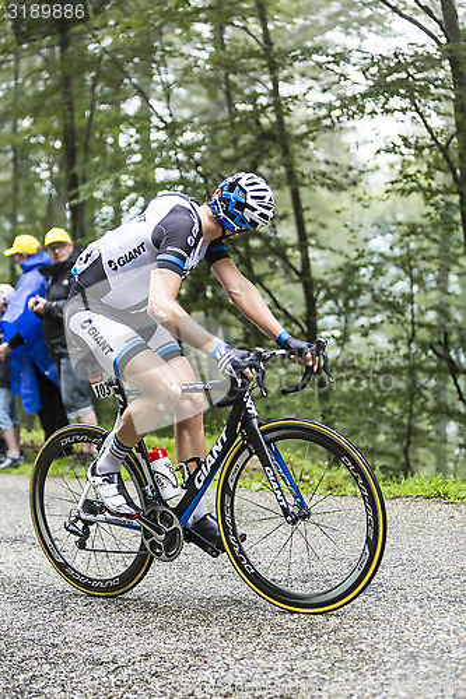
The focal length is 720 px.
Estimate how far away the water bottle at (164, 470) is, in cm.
349.6
